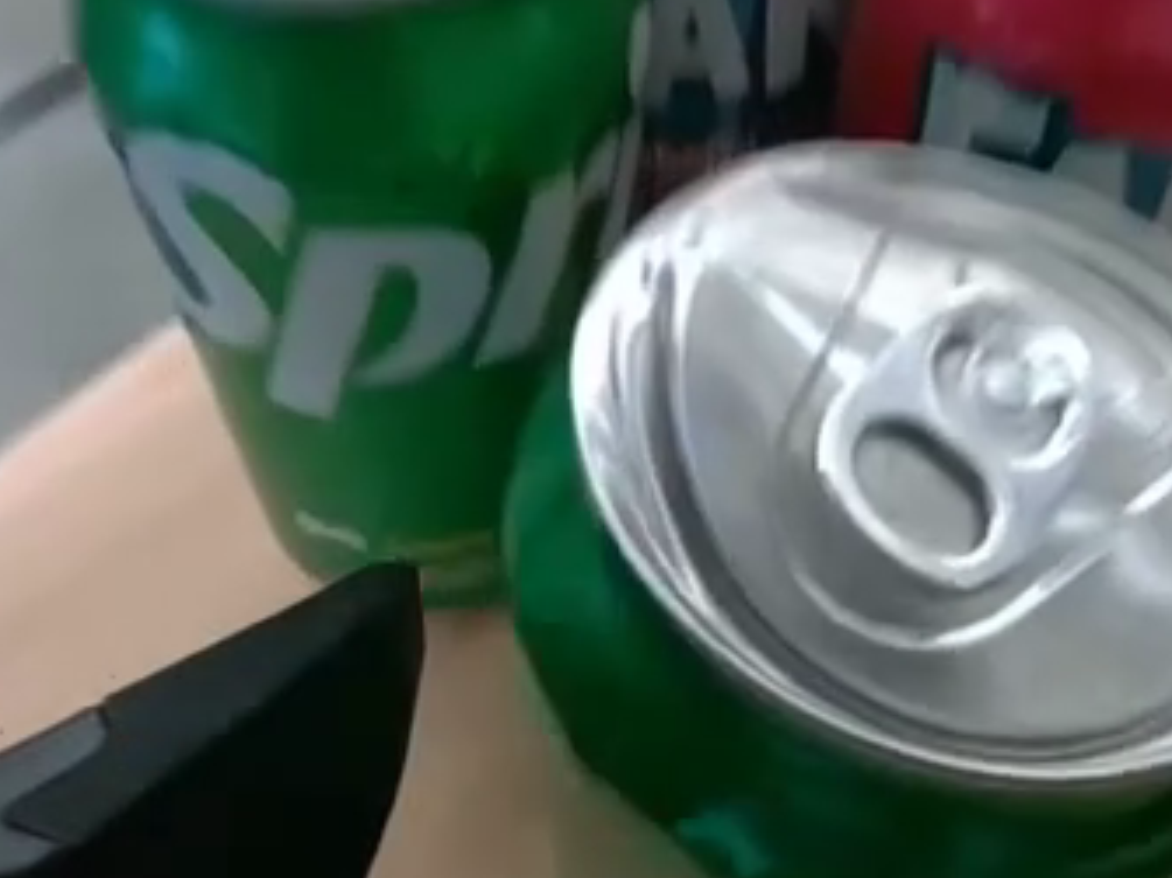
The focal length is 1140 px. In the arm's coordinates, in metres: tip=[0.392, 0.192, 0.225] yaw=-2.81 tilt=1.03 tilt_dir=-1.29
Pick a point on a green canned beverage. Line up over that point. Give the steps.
Green canned beverage: at (925, 571)
Spot straight below the gripper: (843, 620)
Offset right in the picture ~ 0.001 m
Offset up in the picture ~ -0.013 m (measured in the arm's xy plane; from this camera angle, the point appears above the landing spot)
Picture right, in the arm's axes = (cos(yaw), sin(yaw)) = (cos(-2.81), sin(-2.81)) = (-0.946, -0.326)
Picture up, in the arm's axes = (-sin(yaw), cos(yaw)) = (0.326, -0.946)
Move = offset right * picture right + offset up * picture up = 0.001 * (-0.946, -0.326) + (-0.013) * (0.326, -0.946) = (-0.005, 0.012) m
Goal = tip + move = (0.392, 0.192) + (-0.005, 0.012) = (0.387, 0.204) m
Distance to move = sqrt((-0.005)**2 + 0.012**2) = 0.013 m
Lined up before moving (within 0.02 m)? 0.013 < 0.02, so yes
